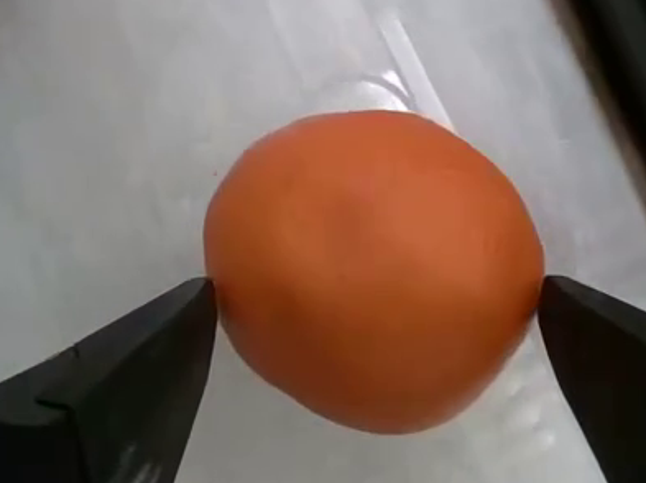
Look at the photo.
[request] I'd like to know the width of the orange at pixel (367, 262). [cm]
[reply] I'd say 6.8 cm.
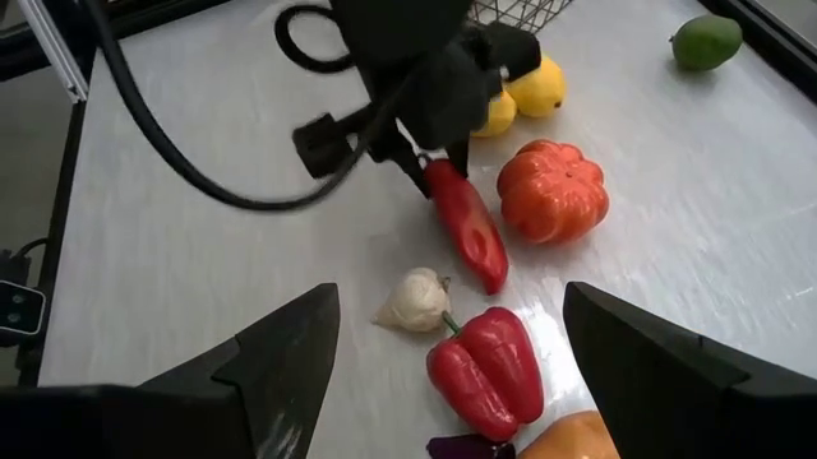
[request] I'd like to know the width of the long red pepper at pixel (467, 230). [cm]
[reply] I'd say 3.4 cm.
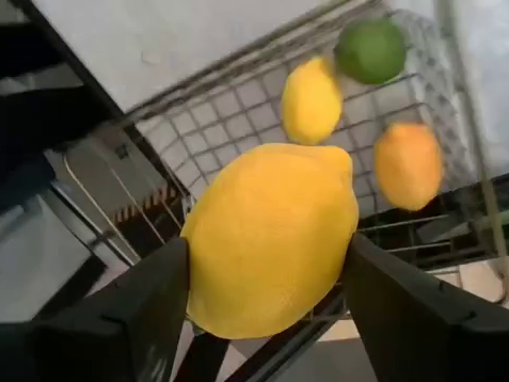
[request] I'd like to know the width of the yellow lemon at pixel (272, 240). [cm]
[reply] I'd say 4.8 cm.
